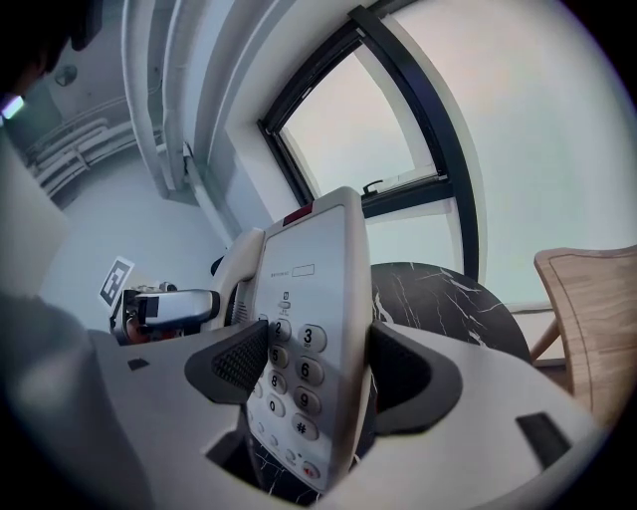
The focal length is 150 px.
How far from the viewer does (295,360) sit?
78 millimetres

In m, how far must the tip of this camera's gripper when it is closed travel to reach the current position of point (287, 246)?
0.059

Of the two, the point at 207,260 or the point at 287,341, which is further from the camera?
the point at 207,260

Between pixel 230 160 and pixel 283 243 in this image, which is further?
pixel 230 160

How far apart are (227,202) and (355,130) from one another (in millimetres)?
1333

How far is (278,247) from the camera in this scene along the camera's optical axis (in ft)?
0.373

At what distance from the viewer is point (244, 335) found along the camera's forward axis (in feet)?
0.216

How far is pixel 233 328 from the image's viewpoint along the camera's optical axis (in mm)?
71

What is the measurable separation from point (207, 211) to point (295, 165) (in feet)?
2.997

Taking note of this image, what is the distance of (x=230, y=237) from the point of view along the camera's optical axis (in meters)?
1.276

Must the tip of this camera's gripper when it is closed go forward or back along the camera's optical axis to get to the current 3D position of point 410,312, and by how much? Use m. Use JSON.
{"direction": "forward", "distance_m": 0.222}

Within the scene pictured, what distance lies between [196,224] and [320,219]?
1942 mm

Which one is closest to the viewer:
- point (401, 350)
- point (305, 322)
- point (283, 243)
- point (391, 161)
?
point (401, 350)

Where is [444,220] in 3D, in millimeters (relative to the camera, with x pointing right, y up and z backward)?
(607, 149, -600)

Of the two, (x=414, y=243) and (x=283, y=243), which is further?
(x=414, y=243)

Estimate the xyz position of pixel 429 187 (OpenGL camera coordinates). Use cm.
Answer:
(47.9, 27.6, -54.0)

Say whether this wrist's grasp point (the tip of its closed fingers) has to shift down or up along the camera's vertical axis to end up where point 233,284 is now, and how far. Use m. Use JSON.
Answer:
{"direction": "up", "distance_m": 0.026}

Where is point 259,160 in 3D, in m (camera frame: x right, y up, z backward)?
(-0.397, 0.602, -0.877)

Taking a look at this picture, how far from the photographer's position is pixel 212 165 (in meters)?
1.172

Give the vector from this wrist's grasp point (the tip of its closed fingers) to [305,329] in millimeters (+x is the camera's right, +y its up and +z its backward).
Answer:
(-1, 9, 27)

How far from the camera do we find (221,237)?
1.244 meters

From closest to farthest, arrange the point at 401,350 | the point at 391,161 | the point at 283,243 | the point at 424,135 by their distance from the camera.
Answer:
1. the point at 401,350
2. the point at 283,243
3. the point at 424,135
4. the point at 391,161

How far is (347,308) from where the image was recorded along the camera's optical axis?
0.231 feet

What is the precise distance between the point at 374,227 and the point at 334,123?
25.52 inches

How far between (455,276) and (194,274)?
2039mm

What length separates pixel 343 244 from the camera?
8.4cm

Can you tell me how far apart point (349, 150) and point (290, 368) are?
3.041ft
